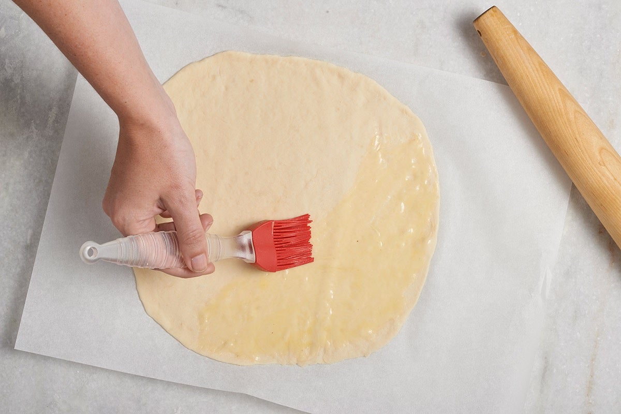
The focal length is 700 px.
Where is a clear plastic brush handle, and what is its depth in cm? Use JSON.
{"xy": [164, 250], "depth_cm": 56.6}
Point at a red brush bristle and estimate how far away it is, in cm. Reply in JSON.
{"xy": [282, 243], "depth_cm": 64.9}
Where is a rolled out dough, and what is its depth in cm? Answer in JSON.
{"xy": [294, 176], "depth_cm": 68.0}
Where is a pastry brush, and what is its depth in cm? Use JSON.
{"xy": [243, 246], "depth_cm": 64.1}
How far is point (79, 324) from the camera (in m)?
0.680
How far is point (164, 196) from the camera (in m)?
0.587
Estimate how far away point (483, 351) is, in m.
0.685
